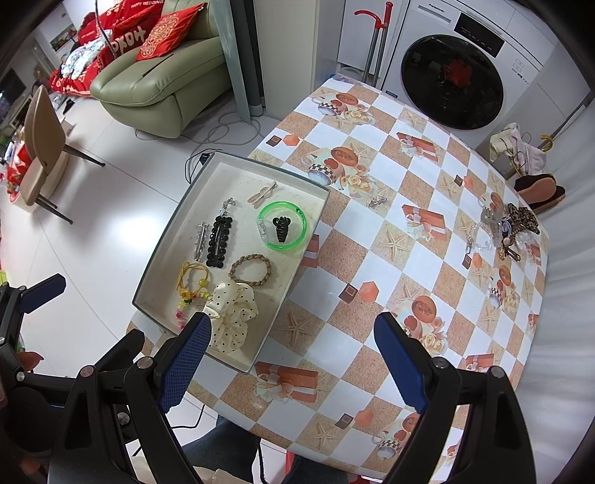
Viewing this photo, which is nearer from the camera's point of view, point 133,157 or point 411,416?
point 411,416

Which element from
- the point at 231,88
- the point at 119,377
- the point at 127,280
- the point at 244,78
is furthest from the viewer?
the point at 231,88

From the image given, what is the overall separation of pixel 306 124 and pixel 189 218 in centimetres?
28.7

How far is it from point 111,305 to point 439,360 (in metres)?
1.27

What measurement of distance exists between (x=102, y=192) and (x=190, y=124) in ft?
2.27

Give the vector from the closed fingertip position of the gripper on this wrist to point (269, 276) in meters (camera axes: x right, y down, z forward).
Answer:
(-0.034, -0.006, 0.202)

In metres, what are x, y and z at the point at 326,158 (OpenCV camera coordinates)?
(0.062, -0.174, 0.385)

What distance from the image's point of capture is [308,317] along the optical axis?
0.32 metres

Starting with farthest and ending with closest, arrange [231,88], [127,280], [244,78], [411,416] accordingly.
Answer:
1. [231,88]
2. [127,280]
3. [244,78]
4. [411,416]

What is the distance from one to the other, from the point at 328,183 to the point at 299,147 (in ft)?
0.30

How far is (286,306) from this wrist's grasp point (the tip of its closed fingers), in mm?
200

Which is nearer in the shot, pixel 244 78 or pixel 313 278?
pixel 313 278

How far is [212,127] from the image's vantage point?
107.8 cm

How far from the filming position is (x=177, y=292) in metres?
0.32

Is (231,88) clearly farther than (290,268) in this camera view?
Yes

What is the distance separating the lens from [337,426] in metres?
0.28

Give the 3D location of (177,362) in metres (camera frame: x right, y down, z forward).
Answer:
(-0.046, 0.044, 0.078)

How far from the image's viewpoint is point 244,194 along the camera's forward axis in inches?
14.26

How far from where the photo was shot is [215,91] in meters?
0.88

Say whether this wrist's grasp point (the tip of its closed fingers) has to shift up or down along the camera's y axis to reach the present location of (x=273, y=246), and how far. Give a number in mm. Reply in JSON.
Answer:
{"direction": "up", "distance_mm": 49}

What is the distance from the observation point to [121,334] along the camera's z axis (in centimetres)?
84.4

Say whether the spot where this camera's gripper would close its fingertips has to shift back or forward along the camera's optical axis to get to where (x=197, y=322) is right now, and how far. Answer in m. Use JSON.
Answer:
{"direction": "back", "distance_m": 0.027}

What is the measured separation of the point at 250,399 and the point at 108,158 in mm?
1652

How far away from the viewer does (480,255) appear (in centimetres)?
33.9

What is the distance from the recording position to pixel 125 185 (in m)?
1.02

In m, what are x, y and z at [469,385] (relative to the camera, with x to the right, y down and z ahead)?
(0.070, 0.052, 0.059)

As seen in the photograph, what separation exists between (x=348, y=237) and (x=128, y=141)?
156.9cm
